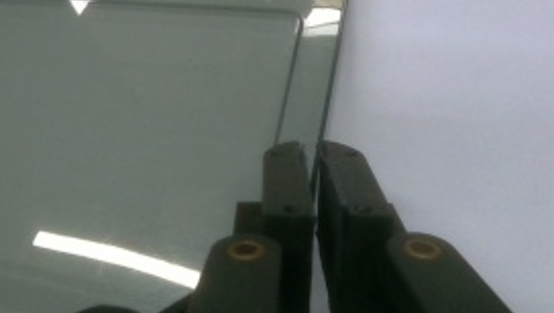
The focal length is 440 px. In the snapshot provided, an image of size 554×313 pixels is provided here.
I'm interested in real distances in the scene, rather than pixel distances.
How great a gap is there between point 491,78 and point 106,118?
0.121 meters

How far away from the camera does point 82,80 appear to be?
0.157 meters

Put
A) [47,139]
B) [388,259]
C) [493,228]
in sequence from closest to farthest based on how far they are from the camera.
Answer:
[388,259] < [493,228] < [47,139]

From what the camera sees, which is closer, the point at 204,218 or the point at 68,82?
the point at 204,218

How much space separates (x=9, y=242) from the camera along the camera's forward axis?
136mm

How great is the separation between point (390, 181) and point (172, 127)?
0.223 feet

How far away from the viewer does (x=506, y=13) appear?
0.133 meters

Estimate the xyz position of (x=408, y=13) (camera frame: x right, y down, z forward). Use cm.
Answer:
(4.1, -4.5, 13.9)

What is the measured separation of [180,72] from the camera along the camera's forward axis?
0.146m

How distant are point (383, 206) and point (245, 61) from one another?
0.078 metres

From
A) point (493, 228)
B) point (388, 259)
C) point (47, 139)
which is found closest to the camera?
point (388, 259)

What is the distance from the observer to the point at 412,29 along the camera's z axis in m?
0.137

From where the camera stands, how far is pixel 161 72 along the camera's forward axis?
148mm

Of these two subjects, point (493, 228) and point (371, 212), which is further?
point (493, 228)

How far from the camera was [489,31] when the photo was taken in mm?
133

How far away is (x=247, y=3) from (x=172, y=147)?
0.055 metres

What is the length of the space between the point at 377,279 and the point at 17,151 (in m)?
0.134

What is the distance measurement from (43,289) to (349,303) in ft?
0.310

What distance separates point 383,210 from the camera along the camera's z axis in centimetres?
7.5

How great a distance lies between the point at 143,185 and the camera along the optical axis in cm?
13.1

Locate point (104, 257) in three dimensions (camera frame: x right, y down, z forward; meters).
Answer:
(-0.049, 0.029, 0.125)

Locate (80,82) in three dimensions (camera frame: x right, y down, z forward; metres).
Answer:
(-0.070, -0.027, 0.156)

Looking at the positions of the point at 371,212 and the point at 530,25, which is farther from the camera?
the point at 530,25
